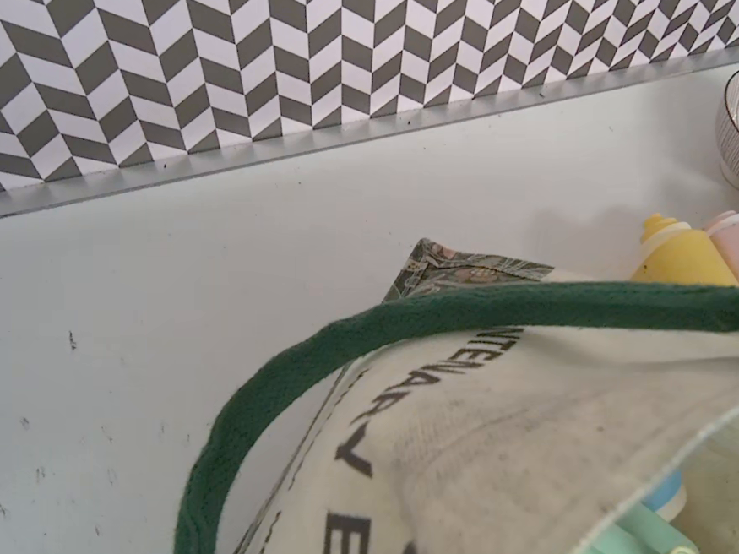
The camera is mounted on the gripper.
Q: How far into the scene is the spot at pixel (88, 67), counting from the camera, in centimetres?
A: 41.2 centimetres
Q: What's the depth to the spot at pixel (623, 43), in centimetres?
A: 59.8 centimetres
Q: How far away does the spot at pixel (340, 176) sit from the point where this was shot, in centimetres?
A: 52.1 centimetres
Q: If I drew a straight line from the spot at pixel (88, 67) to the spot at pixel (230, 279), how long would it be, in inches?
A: 6.7 inches
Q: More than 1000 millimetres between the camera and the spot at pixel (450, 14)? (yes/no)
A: No
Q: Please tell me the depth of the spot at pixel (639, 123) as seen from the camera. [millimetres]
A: 626 millimetres
